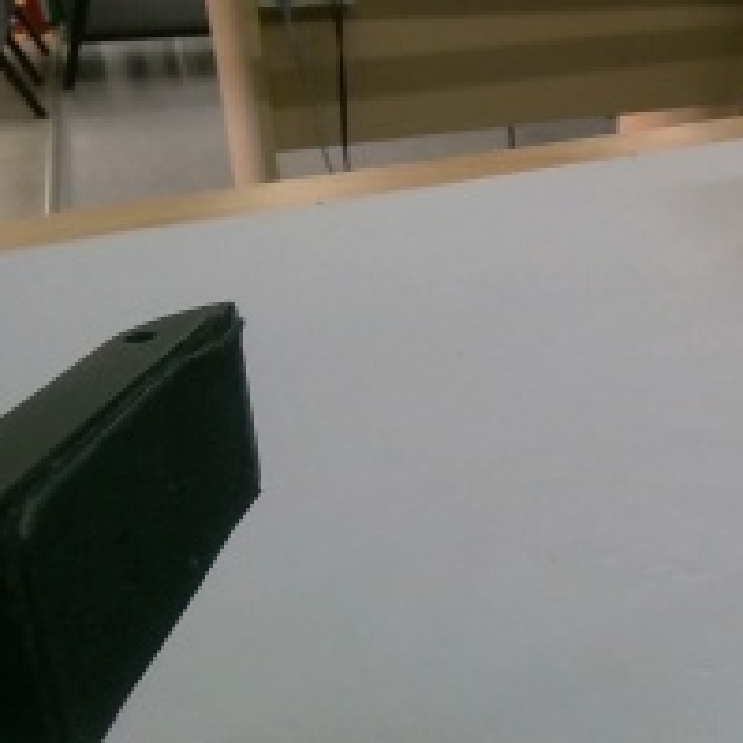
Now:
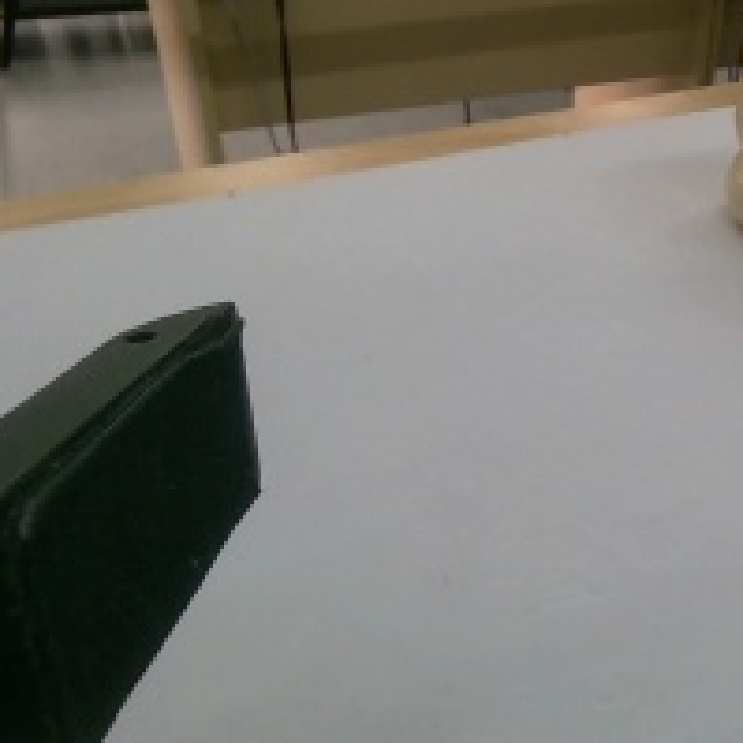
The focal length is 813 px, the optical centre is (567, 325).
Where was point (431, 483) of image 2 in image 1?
[524, 473]
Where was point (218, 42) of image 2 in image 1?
[279, 66]
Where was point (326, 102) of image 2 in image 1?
[380, 125]
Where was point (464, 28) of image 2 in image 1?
[514, 55]
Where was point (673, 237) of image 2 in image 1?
[741, 253]
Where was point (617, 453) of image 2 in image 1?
[699, 452]
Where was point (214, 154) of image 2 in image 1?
[269, 172]
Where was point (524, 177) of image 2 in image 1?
[593, 194]
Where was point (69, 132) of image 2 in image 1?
[127, 150]
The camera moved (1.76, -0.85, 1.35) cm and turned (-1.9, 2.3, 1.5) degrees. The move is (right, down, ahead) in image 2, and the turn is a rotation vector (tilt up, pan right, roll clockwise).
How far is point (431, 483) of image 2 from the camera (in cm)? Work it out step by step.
In image 1: (524, 473)
Lens distortion: small
With the camera's turn undone = (524, 473) rotated by (1.9, -2.3, -1.5) degrees = (495, 447)
Disparity in x = 495 - 431 = 64 px
Pixels from centre = 495 - 567 = -72 px
Depth = (focal length * move right - pixels from centre * move ahead) / disparity = (813 * 1.76 - (-72) * 1.35) / 64 = (1430.88 - (-97.2)) / 64 = 1528.08 / 64 = 23.9 cm
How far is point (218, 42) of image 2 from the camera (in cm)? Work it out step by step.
In image 1: (279, 66)
Lens distortion: small
With the camera's turn undone = (279, 66) rotated by (1.9, -2.3, -1.5) degrees = (231, 40)
Disparity in x = 231 - 218 = 13 px
Pixels from centre = 231 - 567 = -336 px
Depth = (focal length * move right - pixels from centre * move ahead) / disparity = (813 * 1.76 - (-336) * 1.35) / 13 = (1430.88 - (-453.6)) / 13 = 1884.48 / 13 = 145.0 cm
